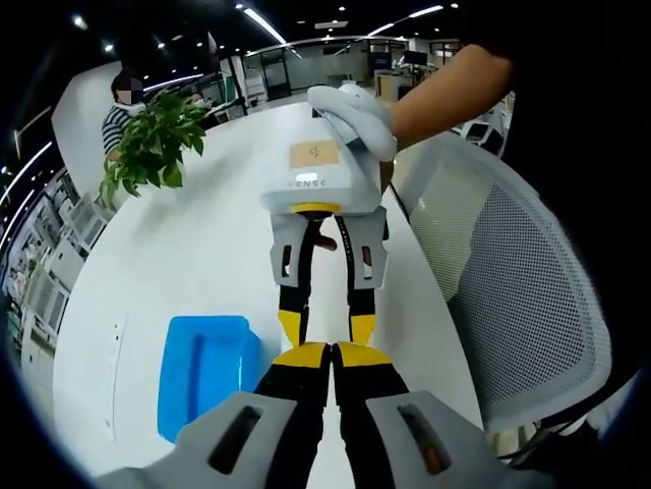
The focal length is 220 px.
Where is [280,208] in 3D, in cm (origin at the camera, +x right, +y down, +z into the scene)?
(-2.8, -2.1, 11.7)

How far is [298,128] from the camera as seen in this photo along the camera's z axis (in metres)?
0.10

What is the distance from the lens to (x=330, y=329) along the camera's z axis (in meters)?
0.25

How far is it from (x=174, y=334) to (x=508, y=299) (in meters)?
0.41

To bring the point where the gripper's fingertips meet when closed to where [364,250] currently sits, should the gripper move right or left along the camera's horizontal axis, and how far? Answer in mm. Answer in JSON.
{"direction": "right", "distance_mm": 23}

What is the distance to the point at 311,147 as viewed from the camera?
0.10 metres

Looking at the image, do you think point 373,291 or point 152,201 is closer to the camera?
point 373,291

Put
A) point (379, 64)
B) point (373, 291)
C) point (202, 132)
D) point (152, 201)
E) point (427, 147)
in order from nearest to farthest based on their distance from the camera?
point (373, 291)
point (427, 147)
point (202, 132)
point (152, 201)
point (379, 64)

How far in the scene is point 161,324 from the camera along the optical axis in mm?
263

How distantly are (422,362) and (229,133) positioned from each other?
4.372 feet

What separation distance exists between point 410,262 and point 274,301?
0.20 metres

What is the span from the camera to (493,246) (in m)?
0.21

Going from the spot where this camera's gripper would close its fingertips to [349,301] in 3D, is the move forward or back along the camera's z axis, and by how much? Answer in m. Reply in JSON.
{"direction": "forward", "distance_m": 0.055}

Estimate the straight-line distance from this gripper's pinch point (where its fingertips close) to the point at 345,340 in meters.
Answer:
0.13

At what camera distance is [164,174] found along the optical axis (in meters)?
0.42

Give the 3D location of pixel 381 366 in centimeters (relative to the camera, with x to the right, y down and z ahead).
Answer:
(2.1, 5.0, 7.7)

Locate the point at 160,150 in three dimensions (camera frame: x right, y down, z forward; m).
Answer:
(-0.386, -0.216, 0.338)

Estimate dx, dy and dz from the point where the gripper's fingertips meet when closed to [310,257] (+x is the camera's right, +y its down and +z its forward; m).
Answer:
(-0.020, -0.049, 0.064)

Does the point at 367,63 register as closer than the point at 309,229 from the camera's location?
No

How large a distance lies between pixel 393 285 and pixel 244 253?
0.813 ft

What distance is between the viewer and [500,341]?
0.17 metres

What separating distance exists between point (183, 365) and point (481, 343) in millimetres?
382

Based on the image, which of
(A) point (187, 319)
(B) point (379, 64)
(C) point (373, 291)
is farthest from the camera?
(B) point (379, 64)

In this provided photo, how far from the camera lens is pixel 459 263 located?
27.2 centimetres

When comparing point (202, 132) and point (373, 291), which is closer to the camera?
point (373, 291)

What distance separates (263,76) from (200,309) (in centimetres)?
612.4

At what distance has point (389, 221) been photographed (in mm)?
361
